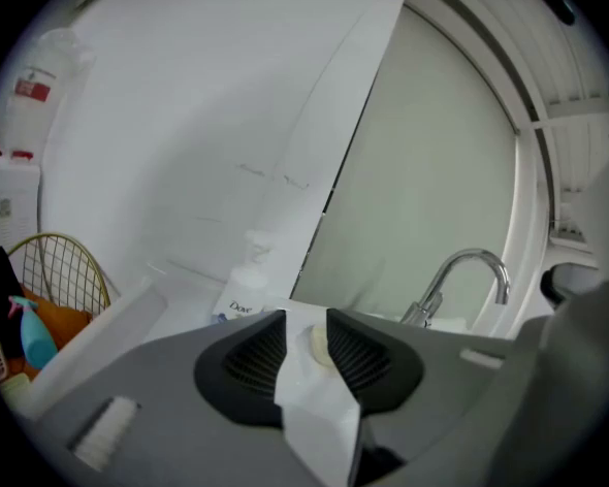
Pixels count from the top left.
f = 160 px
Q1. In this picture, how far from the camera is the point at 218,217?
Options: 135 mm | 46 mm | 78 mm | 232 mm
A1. 232 mm

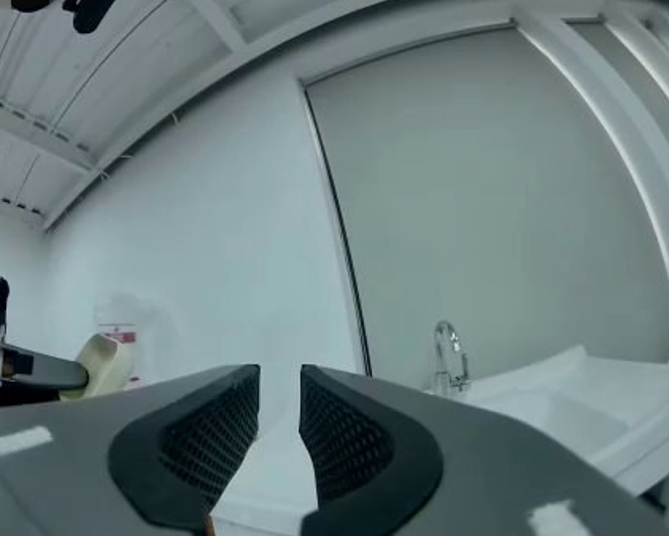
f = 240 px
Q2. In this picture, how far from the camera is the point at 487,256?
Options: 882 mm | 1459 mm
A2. 882 mm

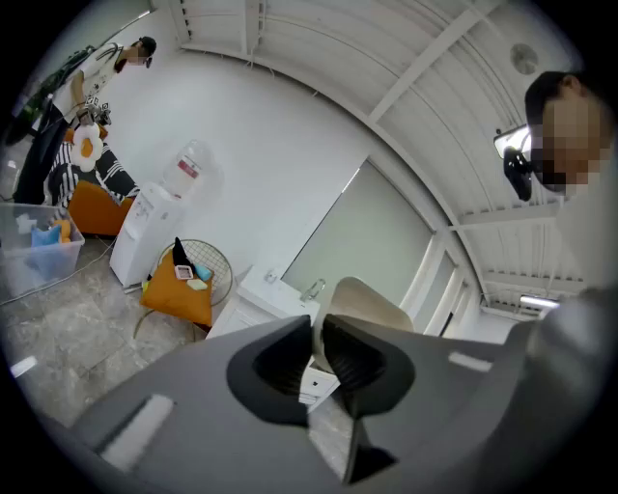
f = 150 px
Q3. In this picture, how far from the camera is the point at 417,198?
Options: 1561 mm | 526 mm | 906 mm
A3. 1561 mm

